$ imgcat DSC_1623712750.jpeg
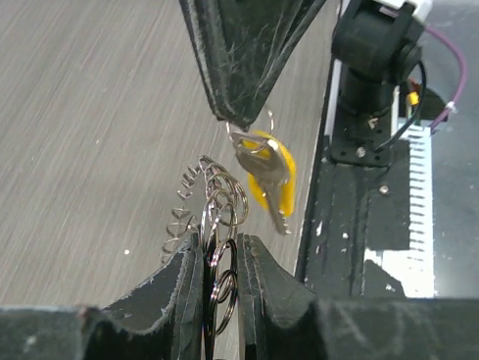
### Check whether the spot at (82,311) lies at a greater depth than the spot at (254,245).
No.

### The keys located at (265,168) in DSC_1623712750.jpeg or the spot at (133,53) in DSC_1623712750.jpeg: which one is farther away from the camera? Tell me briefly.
The spot at (133,53) in DSC_1623712750.jpeg sits farther back.

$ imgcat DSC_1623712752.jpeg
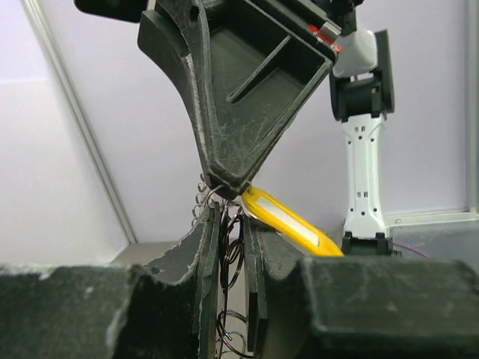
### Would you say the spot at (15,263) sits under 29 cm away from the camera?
No.

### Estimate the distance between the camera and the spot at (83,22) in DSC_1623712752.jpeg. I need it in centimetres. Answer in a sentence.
The camera is 78.5 cm from the spot at (83,22) in DSC_1623712752.jpeg.

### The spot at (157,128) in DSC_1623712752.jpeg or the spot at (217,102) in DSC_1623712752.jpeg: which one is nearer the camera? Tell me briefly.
The spot at (217,102) in DSC_1623712752.jpeg.

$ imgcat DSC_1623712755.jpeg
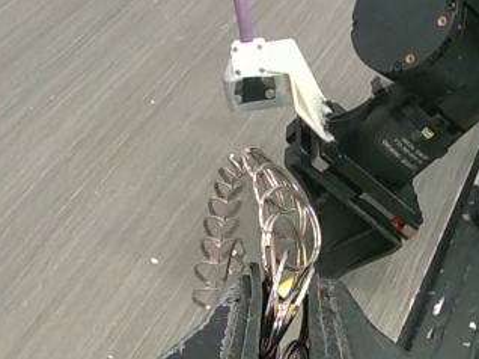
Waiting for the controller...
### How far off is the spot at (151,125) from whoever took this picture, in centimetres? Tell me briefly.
Looks like 54.6 cm.

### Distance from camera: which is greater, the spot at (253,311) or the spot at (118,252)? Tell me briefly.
The spot at (118,252) lies farther out.

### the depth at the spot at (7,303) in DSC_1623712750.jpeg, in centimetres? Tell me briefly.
It's 41.0 cm away.

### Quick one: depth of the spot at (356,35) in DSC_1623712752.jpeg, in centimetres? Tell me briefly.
Somewhere near 34.0 cm.

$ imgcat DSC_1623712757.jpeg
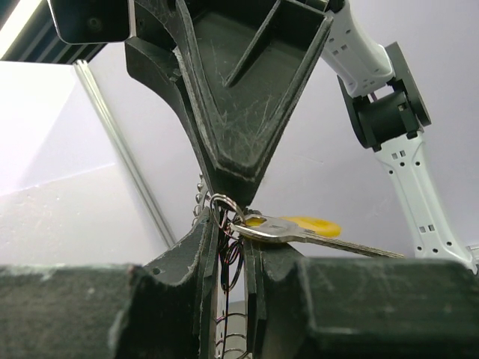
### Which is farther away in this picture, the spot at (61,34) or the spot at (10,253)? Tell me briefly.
Probably the spot at (10,253).

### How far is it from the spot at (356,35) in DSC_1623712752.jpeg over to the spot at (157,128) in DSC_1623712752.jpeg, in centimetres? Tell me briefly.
Looks like 62.4 cm.

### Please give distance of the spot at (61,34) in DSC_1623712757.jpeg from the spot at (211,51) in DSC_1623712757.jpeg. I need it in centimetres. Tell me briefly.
Somewhere around 12.0 cm.

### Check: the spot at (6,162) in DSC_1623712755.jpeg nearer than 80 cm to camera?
Yes.

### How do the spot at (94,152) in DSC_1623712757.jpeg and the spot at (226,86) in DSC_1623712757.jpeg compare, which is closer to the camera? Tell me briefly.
The nearer one is the spot at (226,86) in DSC_1623712757.jpeg.

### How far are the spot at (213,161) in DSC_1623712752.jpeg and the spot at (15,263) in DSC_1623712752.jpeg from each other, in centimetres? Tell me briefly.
It's about 81.2 cm.

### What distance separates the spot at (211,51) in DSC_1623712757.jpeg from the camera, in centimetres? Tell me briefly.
Looks like 10.9 cm.

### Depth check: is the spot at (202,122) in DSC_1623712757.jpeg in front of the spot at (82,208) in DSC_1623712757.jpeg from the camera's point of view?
Yes.

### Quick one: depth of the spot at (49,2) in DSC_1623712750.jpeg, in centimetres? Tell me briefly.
70.2 cm, roughly.

